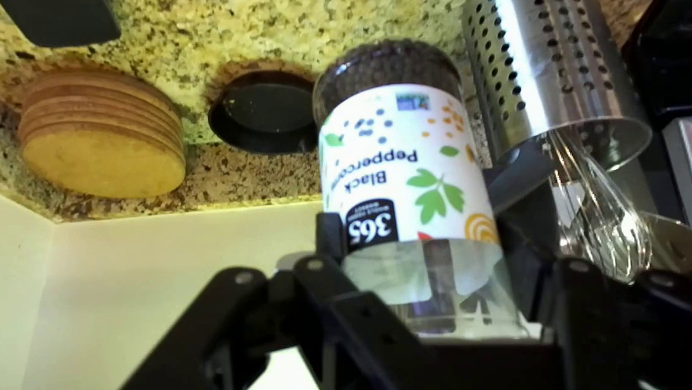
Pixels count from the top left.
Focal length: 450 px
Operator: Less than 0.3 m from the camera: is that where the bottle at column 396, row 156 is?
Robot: yes
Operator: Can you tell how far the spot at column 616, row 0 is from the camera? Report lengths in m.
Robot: 0.466 m
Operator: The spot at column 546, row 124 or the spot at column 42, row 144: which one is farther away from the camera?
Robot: the spot at column 42, row 144
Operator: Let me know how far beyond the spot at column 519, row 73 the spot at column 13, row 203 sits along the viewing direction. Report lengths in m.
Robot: 0.204 m
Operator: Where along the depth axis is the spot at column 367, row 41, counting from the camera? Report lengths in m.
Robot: 0.501 m
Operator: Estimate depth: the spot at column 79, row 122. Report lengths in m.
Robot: 0.479 m
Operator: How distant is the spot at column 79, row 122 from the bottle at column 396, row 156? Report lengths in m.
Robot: 0.450 m
